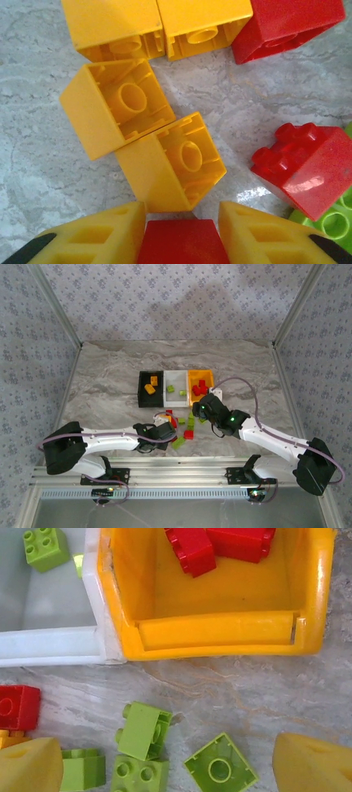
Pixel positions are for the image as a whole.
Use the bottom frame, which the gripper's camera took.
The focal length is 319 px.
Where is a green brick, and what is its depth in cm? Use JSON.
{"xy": [46, 546], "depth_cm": 26.6}
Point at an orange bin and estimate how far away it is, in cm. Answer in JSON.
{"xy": [215, 631], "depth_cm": 18.8}
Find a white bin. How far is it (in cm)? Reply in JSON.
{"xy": [36, 643], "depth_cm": 22.0}
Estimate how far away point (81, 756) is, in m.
0.203
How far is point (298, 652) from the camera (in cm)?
18.3
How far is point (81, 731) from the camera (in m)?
0.236
